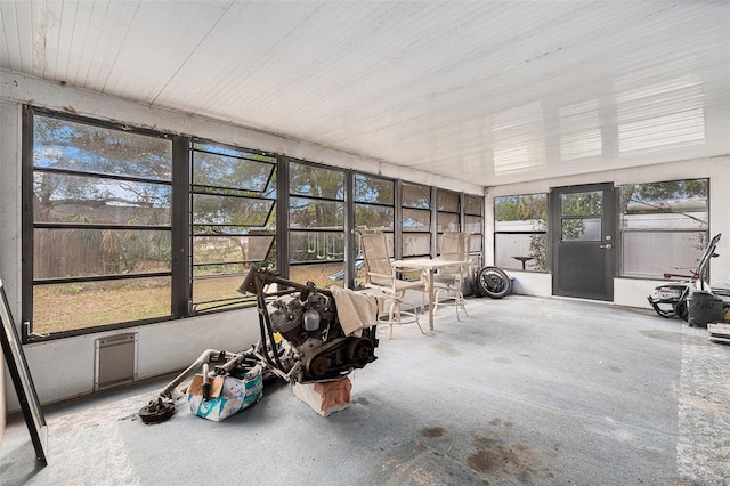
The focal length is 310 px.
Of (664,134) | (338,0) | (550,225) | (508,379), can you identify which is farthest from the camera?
(550,225)

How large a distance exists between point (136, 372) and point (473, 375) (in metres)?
2.93

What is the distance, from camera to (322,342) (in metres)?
2.11

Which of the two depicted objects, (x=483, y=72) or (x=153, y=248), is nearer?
(x=483, y=72)

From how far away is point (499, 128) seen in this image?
3533mm

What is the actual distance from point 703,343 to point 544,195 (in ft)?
12.4

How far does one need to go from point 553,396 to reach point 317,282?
280 centimetres

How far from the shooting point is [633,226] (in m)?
5.63

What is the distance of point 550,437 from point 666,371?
6.15 ft

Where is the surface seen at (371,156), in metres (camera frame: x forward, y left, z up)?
(4.88, -0.10, 1.34)

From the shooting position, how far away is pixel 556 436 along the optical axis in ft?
6.28

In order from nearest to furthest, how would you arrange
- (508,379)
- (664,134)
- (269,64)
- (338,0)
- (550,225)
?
(338,0) < (269,64) < (508,379) < (664,134) < (550,225)

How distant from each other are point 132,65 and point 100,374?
239 centimetres

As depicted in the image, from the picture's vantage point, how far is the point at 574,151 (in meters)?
4.41

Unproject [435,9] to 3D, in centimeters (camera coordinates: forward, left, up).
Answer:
(165, -37, 123)

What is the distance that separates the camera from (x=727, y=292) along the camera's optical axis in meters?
4.20

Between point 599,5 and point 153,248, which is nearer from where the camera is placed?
point 599,5

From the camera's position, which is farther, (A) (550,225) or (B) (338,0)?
(A) (550,225)

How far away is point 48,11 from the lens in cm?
167

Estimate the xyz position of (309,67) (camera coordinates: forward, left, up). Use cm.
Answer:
(227, 40, 127)

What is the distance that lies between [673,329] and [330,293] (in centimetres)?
487

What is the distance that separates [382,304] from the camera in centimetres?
235

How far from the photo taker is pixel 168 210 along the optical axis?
296 cm
